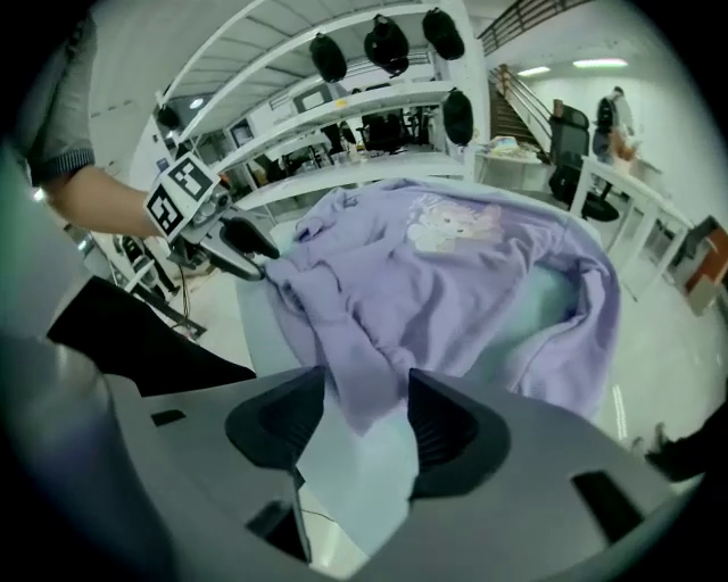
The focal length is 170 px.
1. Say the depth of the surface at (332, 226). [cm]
The camera is 34.5 centimetres from the surface at (332, 226).
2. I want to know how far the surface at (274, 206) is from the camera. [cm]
183.1 centimetres from the camera.
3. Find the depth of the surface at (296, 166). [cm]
Around 243.2 centimetres.
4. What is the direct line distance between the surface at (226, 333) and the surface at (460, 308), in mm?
My estimate is 1600 millimetres.
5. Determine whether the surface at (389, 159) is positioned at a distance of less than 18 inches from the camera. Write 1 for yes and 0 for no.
0
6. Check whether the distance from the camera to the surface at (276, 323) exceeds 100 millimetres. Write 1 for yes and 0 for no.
1
